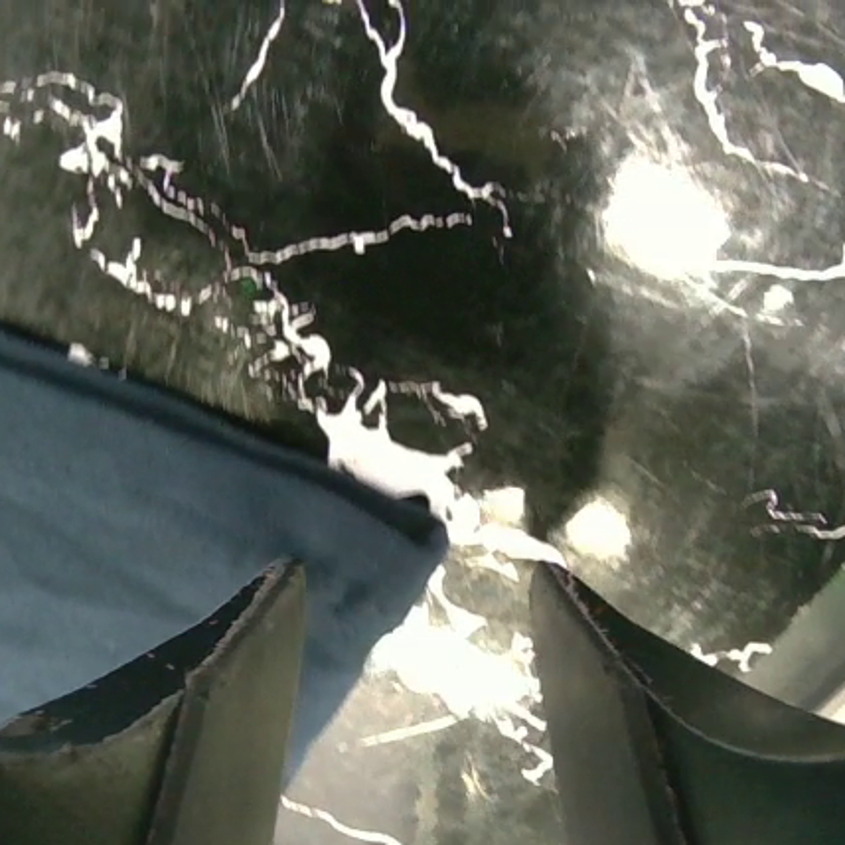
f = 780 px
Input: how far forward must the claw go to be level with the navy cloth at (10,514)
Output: 13 millimetres or so.
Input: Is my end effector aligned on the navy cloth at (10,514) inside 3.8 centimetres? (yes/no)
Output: No
